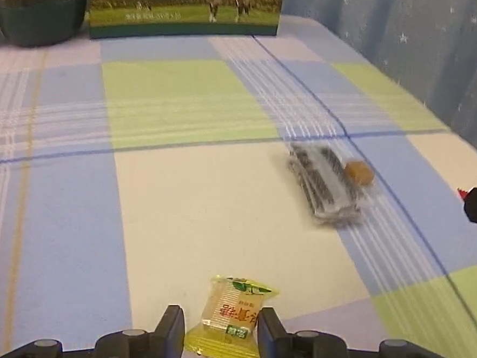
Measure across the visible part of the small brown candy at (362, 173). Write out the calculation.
Physical size ≈ 2.8 cm
Opposite edges: (345, 163), (373, 181)
Size in the image = sqrt((373 - 345)^2 + (181 - 163)^2) = 33 px
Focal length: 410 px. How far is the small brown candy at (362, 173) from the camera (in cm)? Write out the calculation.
Depth = focal length * physical size / size in the image = 410 * 2.8 / 33 = 34.8 cm
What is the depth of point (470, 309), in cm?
24.3
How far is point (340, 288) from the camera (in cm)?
24.6
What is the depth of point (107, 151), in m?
0.31
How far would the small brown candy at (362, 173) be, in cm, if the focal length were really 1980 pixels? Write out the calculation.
Depth = focal length * physical size / size in the image = 1980 * 2.8 / 33 = 168.0 cm
